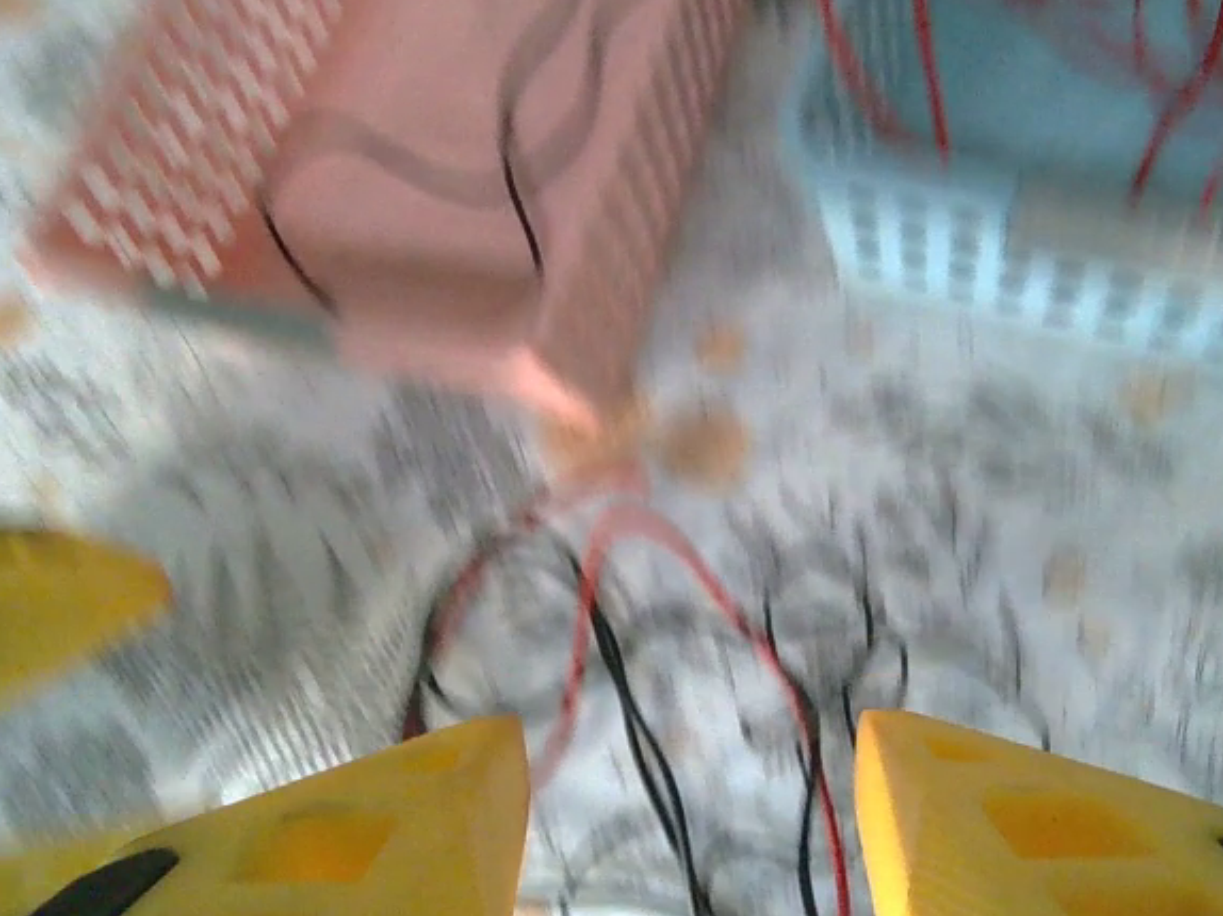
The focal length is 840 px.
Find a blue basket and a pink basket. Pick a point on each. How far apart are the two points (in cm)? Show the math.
Blue basket: at (1023, 231), depth ≈ 19.6 cm
Pink basket: at (331, 99), depth ≈ 38.4 cm
Gap across the image ≈ 26.7 cm
Depth gap = 38.4 - 19.6 = 18.8 cm
Distance = √(gap across the image² + depth gap²) = √(26.7² + 18.8²) = 32.7 cm
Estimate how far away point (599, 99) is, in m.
0.342
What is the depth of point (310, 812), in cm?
7.0
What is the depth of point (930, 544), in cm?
25.8
